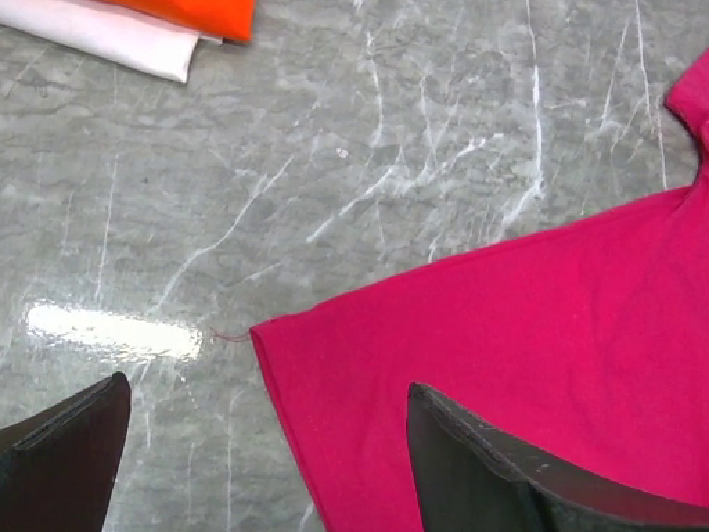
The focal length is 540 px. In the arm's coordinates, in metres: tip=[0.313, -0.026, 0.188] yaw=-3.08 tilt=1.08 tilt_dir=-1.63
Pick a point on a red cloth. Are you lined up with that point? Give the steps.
Red cloth: pixel (583, 335)
Going straight down, the gripper lands at: (212, 411)
Error right in the image ≈ 0.251 m
Error up in the image ≈ 0.055 m
Image right, in the arm's axes = (cos(yaw), sin(yaw)) = (cos(-3.08), sin(-3.08)) = (-0.998, -0.062)
Image up, in the arm's axes = (-sin(yaw), cos(yaw)) = (0.062, -0.998)
Move = error right * image right + error up * image up = 0.251 * (-0.998, -0.062) + 0.055 * (0.062, -0.998) = (-0.247, -0.070) m
New position = tip + move = (0.313, -0.026) + (-0.247, -0.070) = (0.066, -0.096) m
Length of the move = sqrt((-0.247)^2 + (-0.070)^2) = 0.257 m
Lined up (within 0.02 m)? 0.257 >= 0.02, so no
